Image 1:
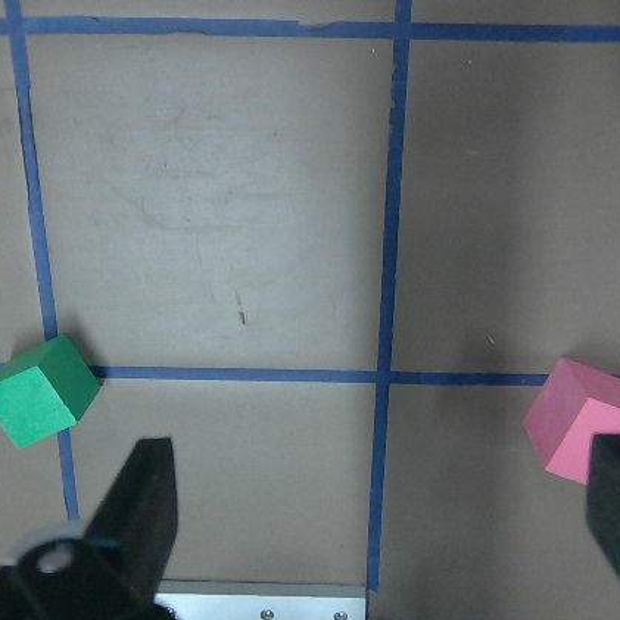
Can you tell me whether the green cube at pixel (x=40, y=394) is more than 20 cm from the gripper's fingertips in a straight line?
Yes

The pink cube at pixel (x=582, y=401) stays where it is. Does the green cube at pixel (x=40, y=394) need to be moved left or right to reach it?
Right

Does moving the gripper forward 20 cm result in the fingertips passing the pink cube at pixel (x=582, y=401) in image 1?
No

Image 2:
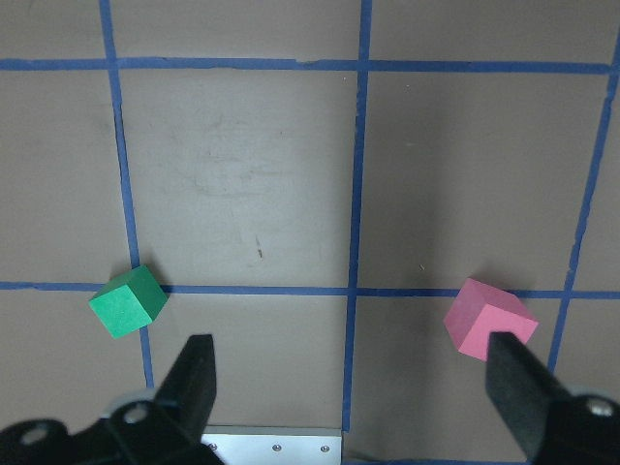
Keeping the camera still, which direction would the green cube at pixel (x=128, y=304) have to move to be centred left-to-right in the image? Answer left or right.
Right

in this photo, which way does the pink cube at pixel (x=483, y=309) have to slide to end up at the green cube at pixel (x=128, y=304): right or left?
Left

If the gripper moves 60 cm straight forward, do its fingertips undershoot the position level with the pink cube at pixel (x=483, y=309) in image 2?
No

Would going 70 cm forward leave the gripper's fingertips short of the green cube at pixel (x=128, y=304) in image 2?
No

